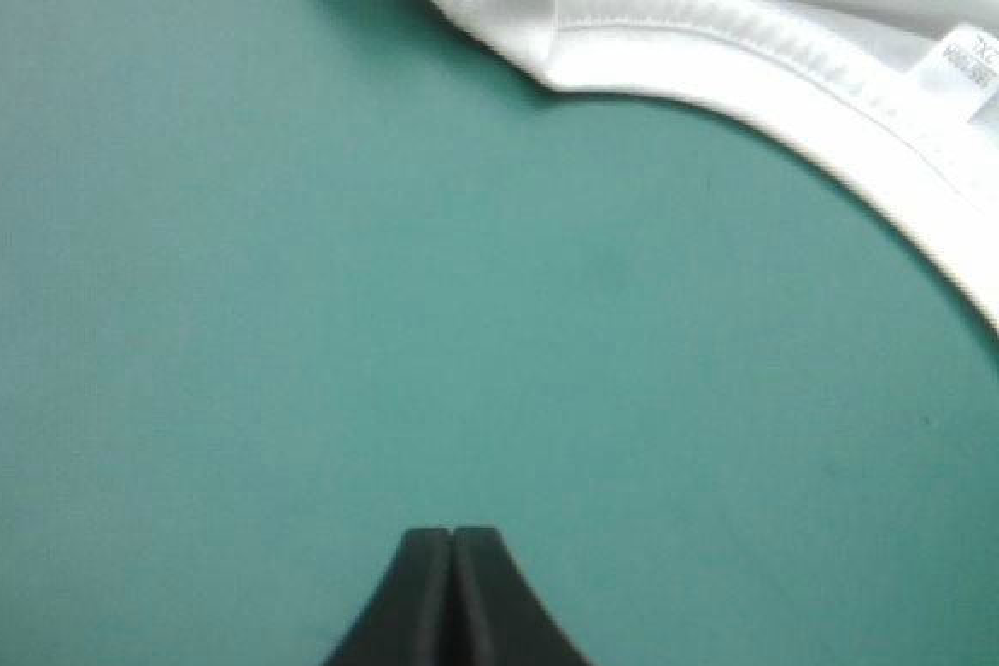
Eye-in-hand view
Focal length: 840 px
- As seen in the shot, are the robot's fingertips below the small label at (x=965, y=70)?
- yes
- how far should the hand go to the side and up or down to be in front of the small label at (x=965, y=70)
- right 4.2 in and up 2.6 in
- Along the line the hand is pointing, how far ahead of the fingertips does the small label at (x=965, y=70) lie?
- 3.3 in
